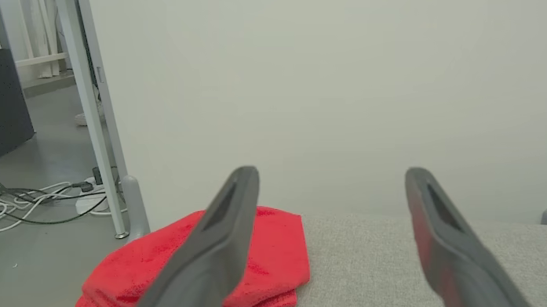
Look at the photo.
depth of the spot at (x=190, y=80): 0.85 metres
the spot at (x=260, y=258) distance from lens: 0.37 metres
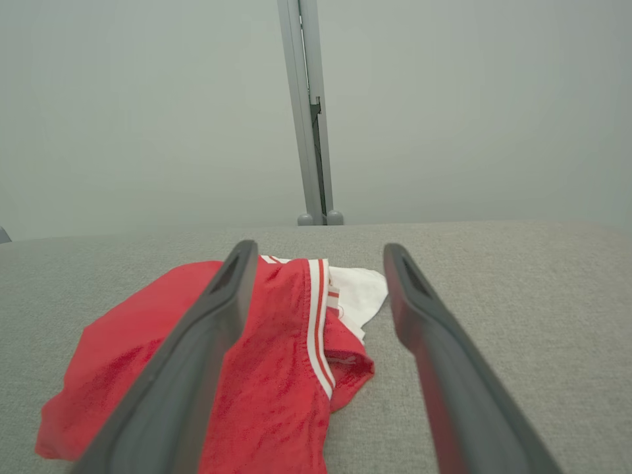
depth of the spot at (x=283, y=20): 0.57 metres
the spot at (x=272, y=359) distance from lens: 0.19 metres
